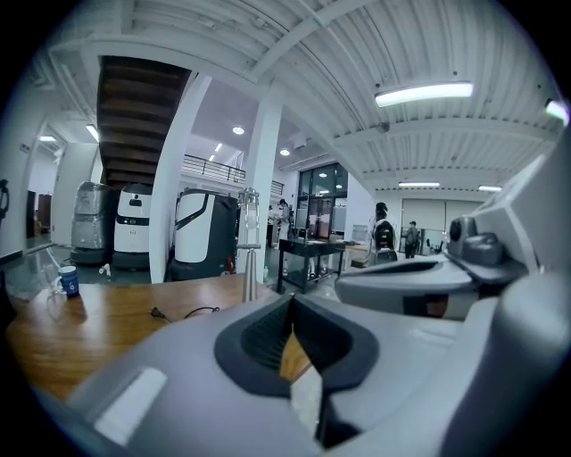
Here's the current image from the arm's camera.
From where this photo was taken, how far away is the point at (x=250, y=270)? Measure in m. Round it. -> 0.29 m.
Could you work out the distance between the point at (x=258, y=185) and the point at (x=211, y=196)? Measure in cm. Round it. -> 55 cm.
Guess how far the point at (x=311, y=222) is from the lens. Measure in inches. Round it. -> 257 in.
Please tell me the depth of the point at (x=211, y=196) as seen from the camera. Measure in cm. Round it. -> 130 cm.
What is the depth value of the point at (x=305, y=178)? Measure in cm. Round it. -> 687 cm.
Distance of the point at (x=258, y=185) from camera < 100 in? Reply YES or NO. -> YES.
